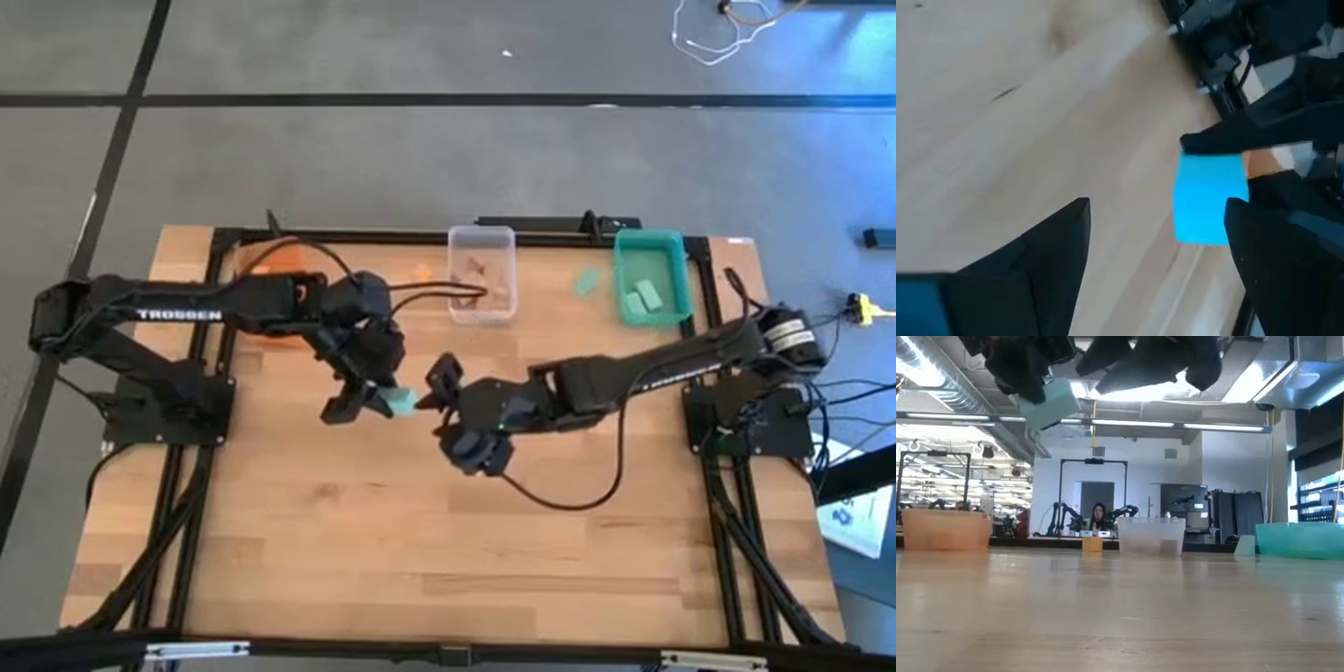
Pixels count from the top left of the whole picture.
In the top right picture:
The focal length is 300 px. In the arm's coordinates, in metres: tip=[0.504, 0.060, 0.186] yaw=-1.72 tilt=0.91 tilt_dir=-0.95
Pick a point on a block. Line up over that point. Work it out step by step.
Block: pixel (1210, 198)
Spot straight below the gripper: (976, 228)
Offset right in the image: about 0.032 m
Offset up in the image: about 0.011 m
Image right, in the arm's axes = (cos(yaw), sin(yaw)) = (cos(-1.72), sin(-1.72)) = (-0.149, -0.989)
Image up, in the arm's axes = (-sin(yaw), cos(yaw)) = (0.989, -0.149)
Move = offset right * image right + offset up * image up = 0.032 * (-0.149, -0.989) + 0.011 * (0.989, -0.149) = (0.006, -0.033) m
New position = tip + move = (0.504, 0.060) + (0.006, -0.033) = (0.510, 0.027) m
Length of the move = sqrt(0.006^2 + (-0.033)^2) = 0.034 m
Lined up to begin with (within 0.02 m)? 0.034 >= 0.02, so no
